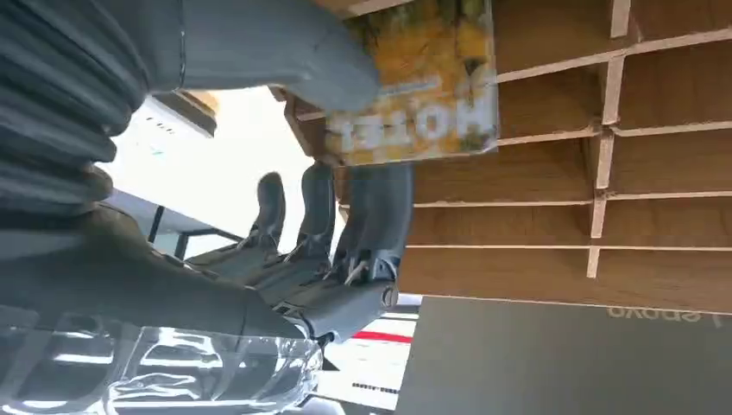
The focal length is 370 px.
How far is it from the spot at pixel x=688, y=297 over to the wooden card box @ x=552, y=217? 62 mm
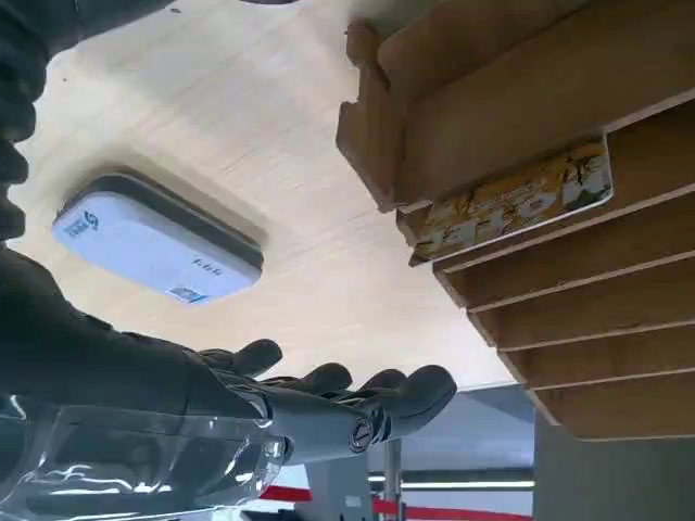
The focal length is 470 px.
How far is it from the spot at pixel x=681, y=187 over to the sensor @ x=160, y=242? 265 mm
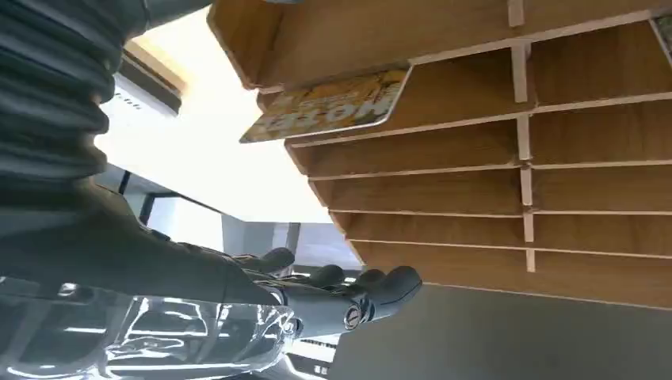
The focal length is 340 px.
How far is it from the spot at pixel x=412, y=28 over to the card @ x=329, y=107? 40 mm
